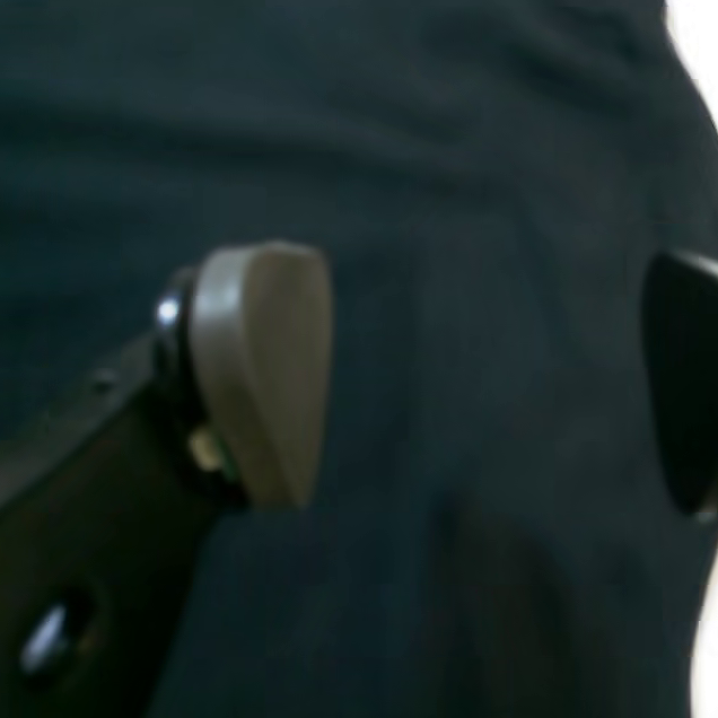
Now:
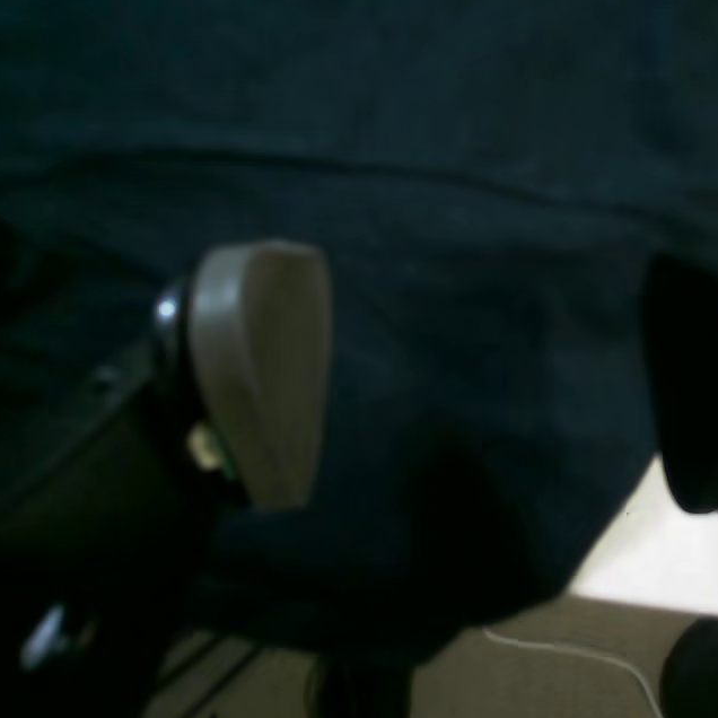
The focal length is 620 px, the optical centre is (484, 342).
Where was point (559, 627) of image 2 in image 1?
out of view
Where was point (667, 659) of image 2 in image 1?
out of view
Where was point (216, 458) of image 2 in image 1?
on the gripper
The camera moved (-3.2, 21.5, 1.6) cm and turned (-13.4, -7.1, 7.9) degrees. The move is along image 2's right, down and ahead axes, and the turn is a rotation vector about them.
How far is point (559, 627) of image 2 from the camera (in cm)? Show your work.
Match in image 1: out of view, so can't triangulate
Estimated depth ≈ 85.4 cm
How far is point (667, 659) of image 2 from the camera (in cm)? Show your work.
Match in image 1: out of view, so can't triangulate
Estimated depth ≈ 84.3 cm
